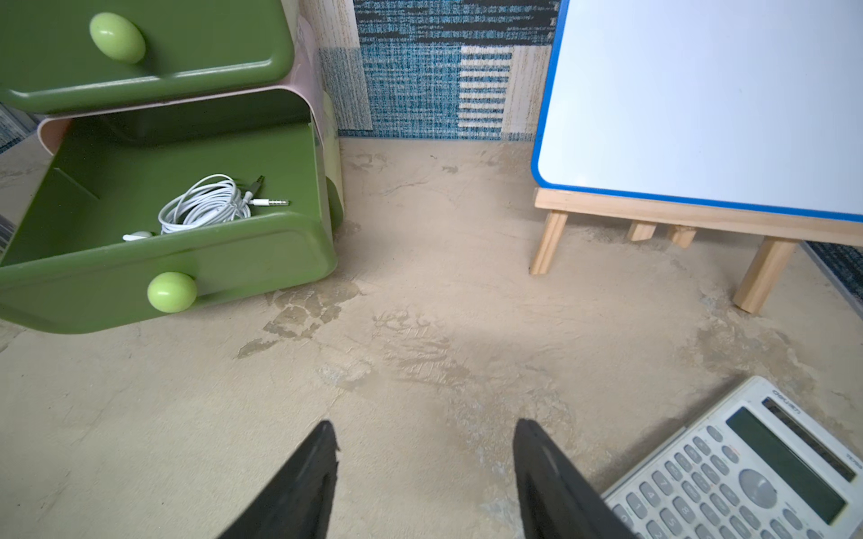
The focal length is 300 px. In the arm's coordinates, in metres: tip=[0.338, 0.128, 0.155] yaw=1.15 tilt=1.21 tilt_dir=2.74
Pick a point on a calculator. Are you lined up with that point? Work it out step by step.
Calculator: pixel (747, 476)
Where the gripper would land, going straight down: (436, 506)
Offset right in the image ~ 0.197 m
Offset up in the image ~ 0.014 m
Image right, in the arm's axes = (cos(yaw), sin(yaw)) = (cos(1.15), sin(1.15)) = (0.408, 0.913)
Image up, in the arm's axes = (-sin(yaw), cos(yaw)) = (-0.913, 0.408)
Move = offset right * image right + offset up * image up = 0.197 * (0.408, 0.913) + 0.014 * (-0.913, 0.408) = (0.068, 0.186) m
Target = tip + move = (0.338, 0.128) + (0.068, 0.186) = (0.406, 0.314) m
Length of the move = sqrt(0.068**2 + 0.186**2) = 0.198 m
Lined up (within 0.02 m)? 0.198 >= 0.02, so no
